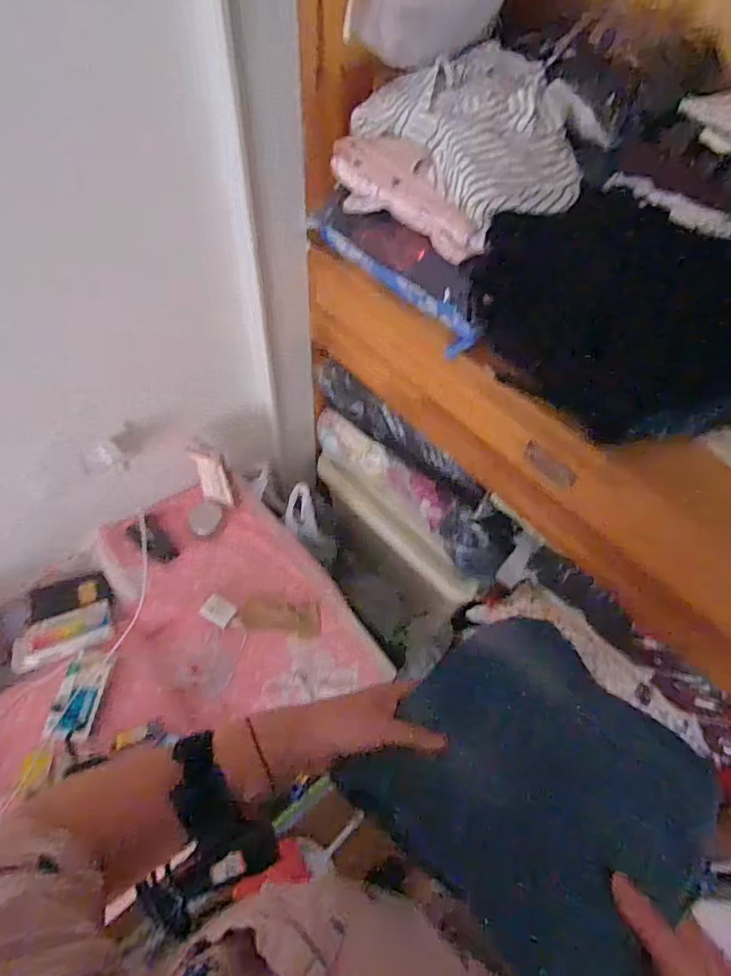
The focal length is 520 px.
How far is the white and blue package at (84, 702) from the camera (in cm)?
86.3
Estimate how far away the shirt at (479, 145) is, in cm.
68.1
